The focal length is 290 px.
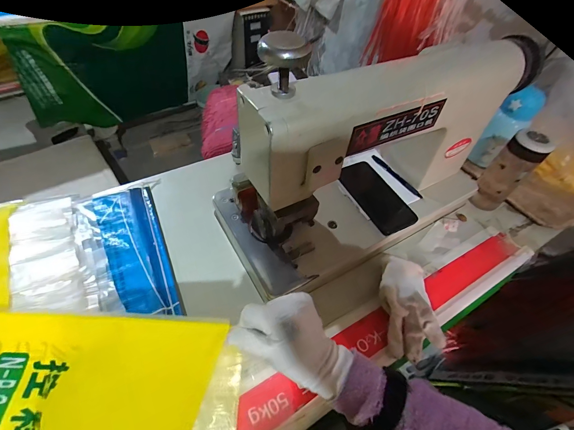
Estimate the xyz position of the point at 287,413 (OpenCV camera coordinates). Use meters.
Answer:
(0.000, 0.263, 0.388)

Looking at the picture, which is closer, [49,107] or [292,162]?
[292,162]

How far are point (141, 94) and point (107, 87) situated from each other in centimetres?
16.7

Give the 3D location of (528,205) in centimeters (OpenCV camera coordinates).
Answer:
(52.0, -2.0, 63.6)

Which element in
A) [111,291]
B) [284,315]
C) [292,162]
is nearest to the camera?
[284,315]

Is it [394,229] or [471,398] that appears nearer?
[394,229]

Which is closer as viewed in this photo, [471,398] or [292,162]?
[292,162]

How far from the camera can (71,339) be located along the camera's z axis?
13.75 inches

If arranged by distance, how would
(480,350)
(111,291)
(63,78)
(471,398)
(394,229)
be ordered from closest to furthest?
(111,291), (394,229), (471,398), (480,350), (63,78)

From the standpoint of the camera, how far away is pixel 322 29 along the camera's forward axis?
60.99 inches

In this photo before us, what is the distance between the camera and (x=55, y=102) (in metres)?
1.437

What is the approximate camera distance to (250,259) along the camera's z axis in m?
0.475

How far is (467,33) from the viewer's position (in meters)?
0.944

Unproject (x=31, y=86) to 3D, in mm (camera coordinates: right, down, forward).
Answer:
(-1148, -578, 1324)

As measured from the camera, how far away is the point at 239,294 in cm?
48.4

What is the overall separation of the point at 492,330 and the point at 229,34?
1823 millimetres

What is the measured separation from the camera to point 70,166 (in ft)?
4.820

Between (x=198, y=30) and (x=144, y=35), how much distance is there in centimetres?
26.9

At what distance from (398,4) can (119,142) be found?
5.258ft

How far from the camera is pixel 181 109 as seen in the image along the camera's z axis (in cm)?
182.7

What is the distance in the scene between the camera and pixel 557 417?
2.243 ft

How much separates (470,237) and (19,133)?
2.617m

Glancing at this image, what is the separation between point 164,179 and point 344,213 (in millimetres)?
384
